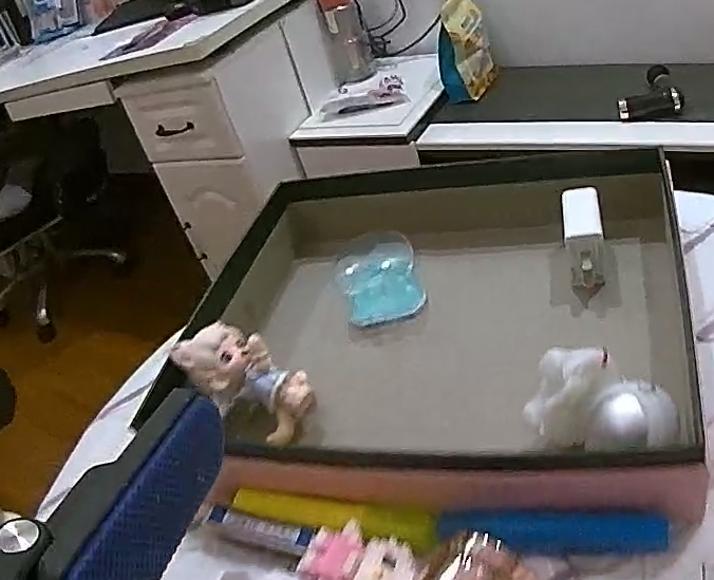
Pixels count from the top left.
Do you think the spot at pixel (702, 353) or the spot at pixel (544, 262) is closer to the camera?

the spot at pixel (702, 353)

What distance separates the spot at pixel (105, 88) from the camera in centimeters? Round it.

137 cm

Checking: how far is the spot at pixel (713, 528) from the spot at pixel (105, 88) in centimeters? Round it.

146 cm

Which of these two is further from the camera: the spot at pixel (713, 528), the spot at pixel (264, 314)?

the spot at pixel (264, 314)

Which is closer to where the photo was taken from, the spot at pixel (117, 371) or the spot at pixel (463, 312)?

the spot at pixel (463, 312)

